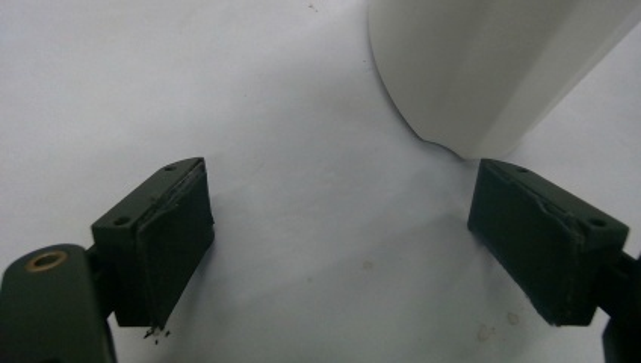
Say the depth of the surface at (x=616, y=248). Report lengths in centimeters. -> 6
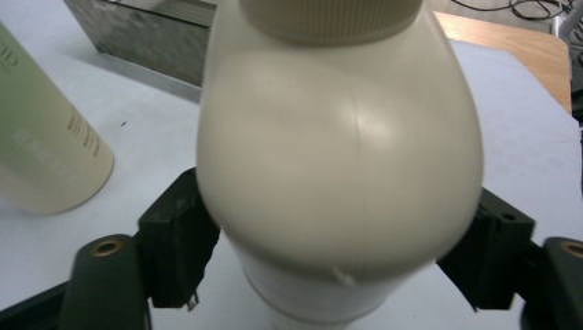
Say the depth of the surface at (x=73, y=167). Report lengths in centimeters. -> 22
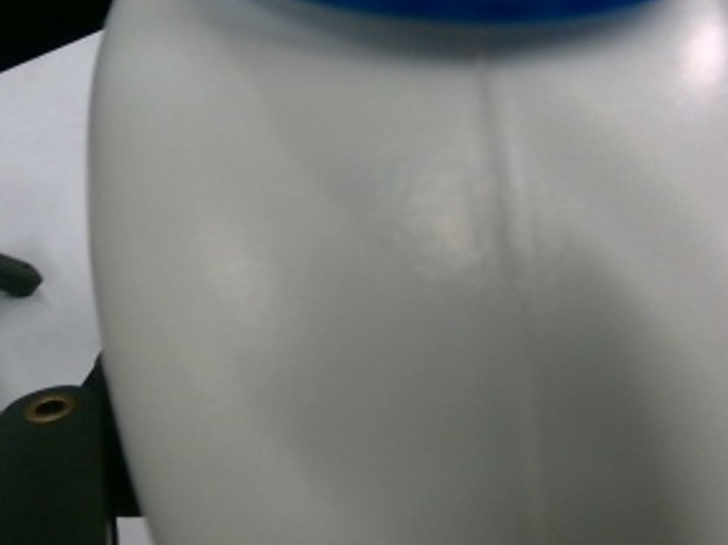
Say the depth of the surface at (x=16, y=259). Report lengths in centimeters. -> 29
